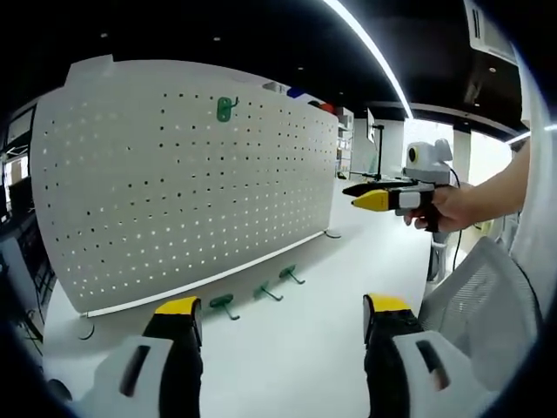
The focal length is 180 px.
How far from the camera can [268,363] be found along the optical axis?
7.05 inches

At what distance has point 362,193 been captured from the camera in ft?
0.98

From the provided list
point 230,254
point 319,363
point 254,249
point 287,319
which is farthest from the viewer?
point 254,249

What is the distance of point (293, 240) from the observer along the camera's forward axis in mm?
489

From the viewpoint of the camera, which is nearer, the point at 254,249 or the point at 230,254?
the point at 230,254

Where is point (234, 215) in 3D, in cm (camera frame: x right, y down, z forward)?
(-8.7, 0.5, 33.8)

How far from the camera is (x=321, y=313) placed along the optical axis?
0.27m

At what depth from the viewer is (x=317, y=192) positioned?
0.51 m

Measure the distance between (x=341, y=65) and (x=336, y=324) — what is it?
3775mm

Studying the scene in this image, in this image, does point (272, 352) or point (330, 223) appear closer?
point (272, 352)

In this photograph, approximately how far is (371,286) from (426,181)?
0.776ft

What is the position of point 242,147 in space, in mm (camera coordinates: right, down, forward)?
(-69, -117, 310)

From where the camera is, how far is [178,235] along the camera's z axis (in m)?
0.27

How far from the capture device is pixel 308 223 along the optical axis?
20.39 inches

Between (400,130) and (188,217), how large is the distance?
579.8 cm

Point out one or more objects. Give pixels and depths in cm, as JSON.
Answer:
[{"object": "white pegboard", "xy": [175, 182], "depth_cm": 24.4}, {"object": "white table", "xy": [297, 366], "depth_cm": 17.6}]

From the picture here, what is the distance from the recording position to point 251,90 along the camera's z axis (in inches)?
11.12

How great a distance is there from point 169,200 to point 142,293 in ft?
0.57
